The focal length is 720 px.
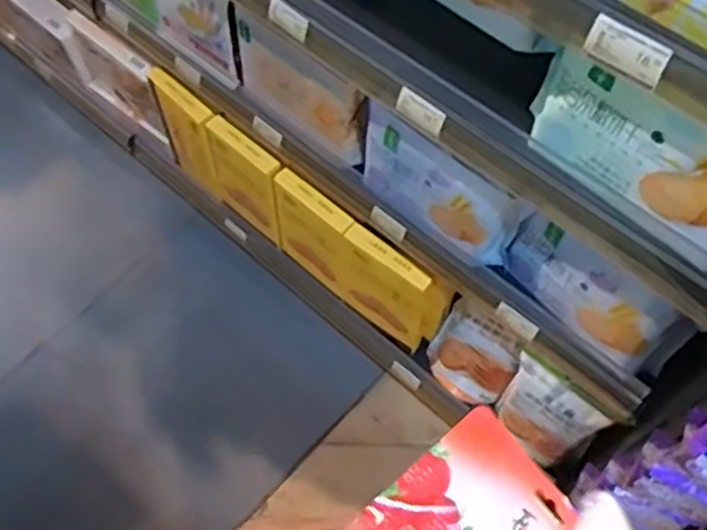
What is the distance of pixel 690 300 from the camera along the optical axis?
81.5 centimetres

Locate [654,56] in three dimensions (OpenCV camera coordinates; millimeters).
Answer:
(246, -171, 590)

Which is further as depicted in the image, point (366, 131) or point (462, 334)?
point (462, 334)

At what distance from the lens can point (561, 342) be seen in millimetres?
1079

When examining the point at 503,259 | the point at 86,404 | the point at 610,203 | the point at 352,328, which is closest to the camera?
the point at 610,203

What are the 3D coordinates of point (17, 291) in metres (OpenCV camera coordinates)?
(-0.927, 0.073, 1.993)

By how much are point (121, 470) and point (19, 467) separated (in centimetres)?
24.5

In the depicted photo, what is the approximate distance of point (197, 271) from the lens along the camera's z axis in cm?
195.9

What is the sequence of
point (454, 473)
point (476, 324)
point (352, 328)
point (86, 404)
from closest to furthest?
point (454, 473) < point (476, 324) < point (352, 328) < point (86, 404)

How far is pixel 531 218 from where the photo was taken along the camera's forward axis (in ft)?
3.198

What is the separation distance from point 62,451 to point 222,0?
1224 mm

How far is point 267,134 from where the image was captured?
1285 millimetres

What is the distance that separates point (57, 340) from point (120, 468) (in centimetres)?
39.7

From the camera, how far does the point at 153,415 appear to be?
1.945 metres

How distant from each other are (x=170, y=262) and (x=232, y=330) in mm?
251

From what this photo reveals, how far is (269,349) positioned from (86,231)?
60.2cm

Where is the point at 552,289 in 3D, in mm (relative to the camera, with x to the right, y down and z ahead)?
(279, 34, 1013)

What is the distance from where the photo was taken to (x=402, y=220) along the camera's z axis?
3.814 feet

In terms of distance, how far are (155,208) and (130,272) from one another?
21.6 centimetres

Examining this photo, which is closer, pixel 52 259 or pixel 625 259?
pixel 625 259

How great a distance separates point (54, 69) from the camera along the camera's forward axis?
1.869 meters

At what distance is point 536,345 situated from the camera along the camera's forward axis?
3.916 feet
